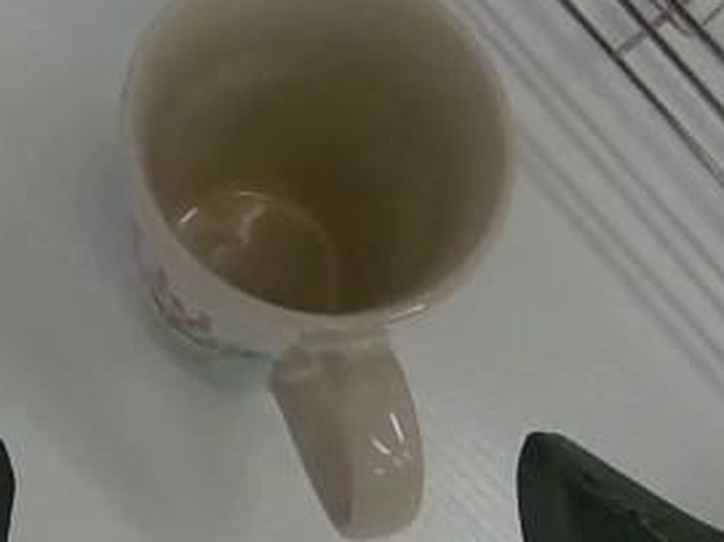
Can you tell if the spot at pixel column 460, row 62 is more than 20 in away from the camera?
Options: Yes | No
No

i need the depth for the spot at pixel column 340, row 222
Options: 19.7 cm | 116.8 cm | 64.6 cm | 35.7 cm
35.7 cm

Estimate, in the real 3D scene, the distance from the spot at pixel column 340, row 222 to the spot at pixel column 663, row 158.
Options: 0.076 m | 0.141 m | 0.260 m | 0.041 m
0.141 m

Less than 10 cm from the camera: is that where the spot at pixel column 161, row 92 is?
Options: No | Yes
No

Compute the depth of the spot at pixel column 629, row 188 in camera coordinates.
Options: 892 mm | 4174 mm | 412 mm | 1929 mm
412 mm

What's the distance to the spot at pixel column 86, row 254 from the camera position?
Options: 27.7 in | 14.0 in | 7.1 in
14.0 in

